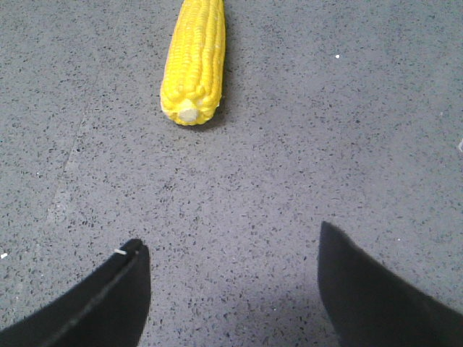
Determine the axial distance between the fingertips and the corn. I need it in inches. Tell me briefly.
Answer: About 7.1 in.
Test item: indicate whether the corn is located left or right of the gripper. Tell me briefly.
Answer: Easy: left.
